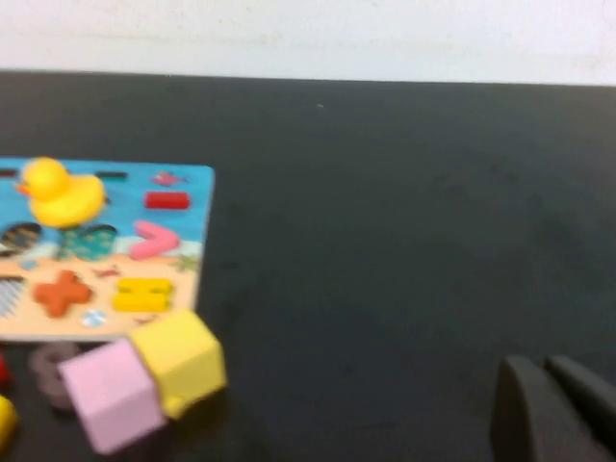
Work out how far the point at x=142, y=45 is from the camera's viewpoint. In centimetres, please. Leave out the unit. 55.7
Are the camera and the point at x=261, y=310 separated by more than 70 cm? Yes or no? no
Along the viewing direction, how far away is the point at x=552, y=89 in centimetres? Leave out the unit. 59.0
